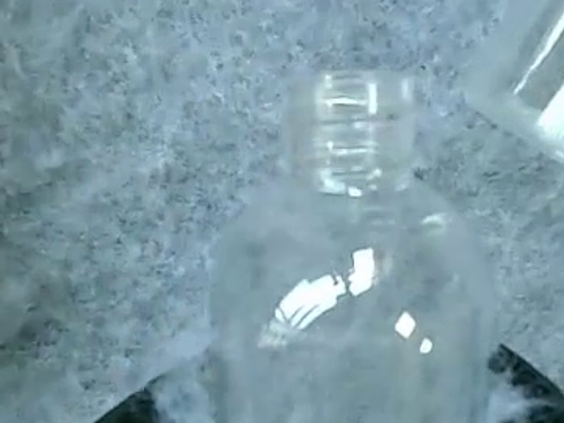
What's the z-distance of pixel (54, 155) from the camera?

15.0 cm.

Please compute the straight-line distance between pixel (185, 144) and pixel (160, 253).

2.6 cm.

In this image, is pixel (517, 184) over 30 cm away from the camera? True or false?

False.

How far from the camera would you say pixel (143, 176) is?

15.1 cm.

